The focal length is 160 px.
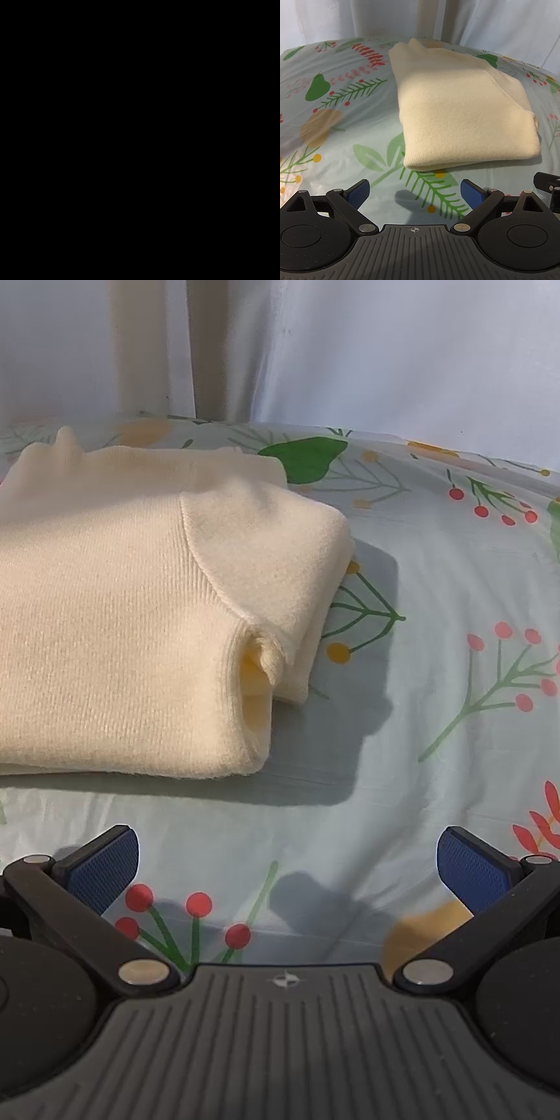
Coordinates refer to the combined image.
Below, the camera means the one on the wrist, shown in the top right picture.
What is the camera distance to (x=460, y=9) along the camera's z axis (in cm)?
32.1

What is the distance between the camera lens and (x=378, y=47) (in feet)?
1.106

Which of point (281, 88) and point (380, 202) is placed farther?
point (281, 88)

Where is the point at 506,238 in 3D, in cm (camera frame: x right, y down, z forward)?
(3.5, 3.9, 4.8)

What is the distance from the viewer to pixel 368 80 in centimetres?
27.8

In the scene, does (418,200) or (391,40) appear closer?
(418,200)

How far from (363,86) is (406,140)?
0.502 feet

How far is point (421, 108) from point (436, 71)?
0.083m

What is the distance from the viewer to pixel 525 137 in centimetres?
18.6

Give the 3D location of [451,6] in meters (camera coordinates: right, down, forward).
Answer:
(0.090, -0.360, 0.315)

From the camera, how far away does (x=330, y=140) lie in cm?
20.6

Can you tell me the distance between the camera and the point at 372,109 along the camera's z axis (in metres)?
0.242

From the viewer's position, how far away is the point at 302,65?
302 mm

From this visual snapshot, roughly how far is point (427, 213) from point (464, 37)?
0.470 meters

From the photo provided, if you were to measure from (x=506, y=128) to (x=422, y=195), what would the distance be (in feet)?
0.457

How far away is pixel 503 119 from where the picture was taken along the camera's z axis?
19.9cm

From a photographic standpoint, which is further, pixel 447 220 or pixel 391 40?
pixel 391 40

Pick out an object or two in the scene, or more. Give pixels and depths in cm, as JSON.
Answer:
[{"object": "cream knitted sweater", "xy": [459, 108], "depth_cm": 19.5}, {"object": "leaf-printed tablecloth", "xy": [332, 133], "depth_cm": 21.2}]
